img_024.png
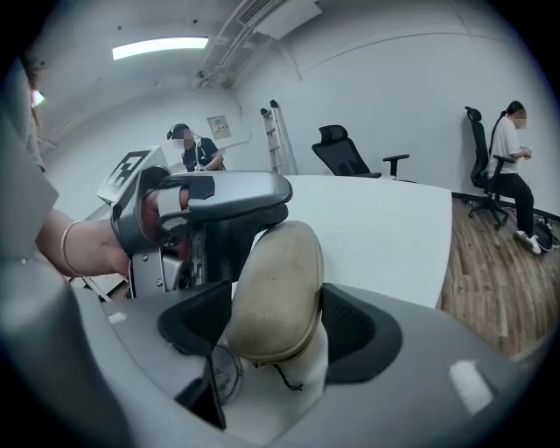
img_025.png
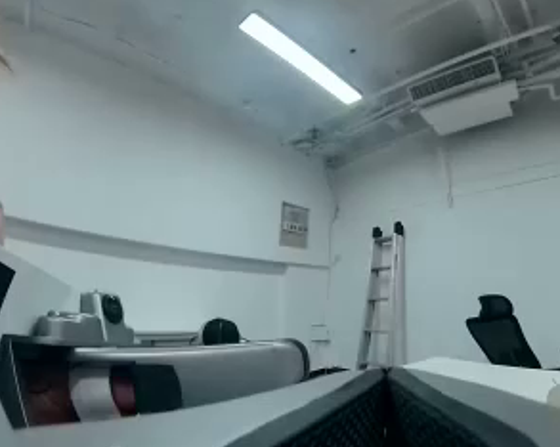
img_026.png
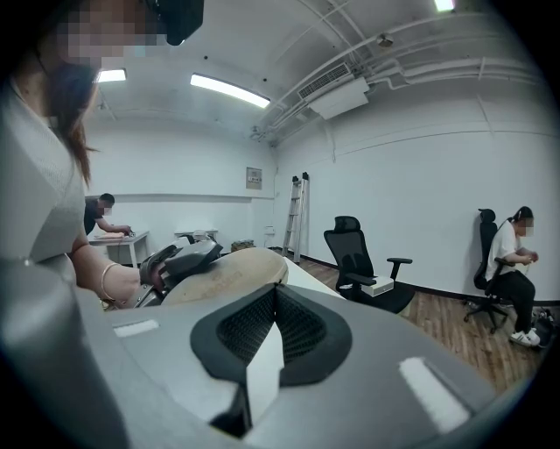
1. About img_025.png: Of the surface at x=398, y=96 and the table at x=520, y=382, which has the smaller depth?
The table at x=520, y=382
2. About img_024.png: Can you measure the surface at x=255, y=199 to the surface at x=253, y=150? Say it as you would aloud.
Three hundred thirty centimetres
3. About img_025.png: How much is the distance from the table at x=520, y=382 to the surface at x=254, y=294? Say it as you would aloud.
Two hundred seventy-one centimetres
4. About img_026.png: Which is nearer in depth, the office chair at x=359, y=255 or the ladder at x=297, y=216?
The office chair
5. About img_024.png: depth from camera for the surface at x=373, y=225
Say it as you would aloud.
Nineteen centimetres
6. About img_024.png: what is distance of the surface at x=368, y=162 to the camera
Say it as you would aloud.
One hundred fifty-eight centimetres
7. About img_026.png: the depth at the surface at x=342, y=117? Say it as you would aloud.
One hundred eighty-seven centimetres
